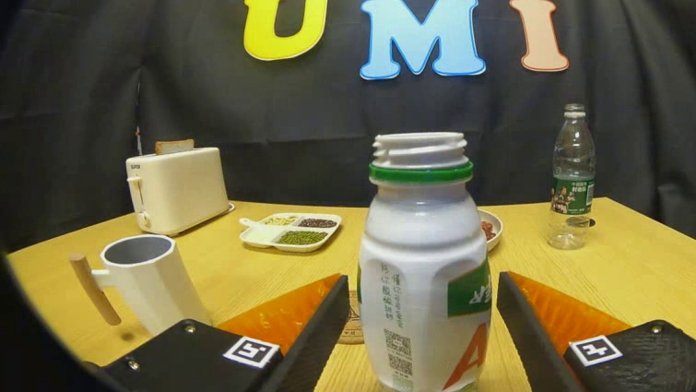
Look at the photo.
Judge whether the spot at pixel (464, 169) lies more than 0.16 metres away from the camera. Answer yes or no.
no
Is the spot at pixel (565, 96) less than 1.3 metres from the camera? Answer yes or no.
yes
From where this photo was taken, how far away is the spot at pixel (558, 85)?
63 centimetres
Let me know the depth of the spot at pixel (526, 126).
67 centimetres
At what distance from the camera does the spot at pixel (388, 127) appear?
75 centimetres
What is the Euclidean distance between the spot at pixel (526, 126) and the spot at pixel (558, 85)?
18 centimetres
